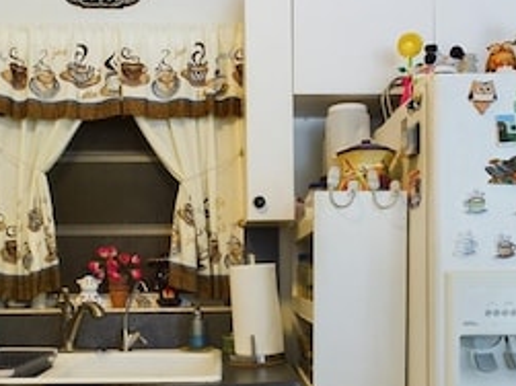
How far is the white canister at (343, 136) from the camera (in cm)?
198.3
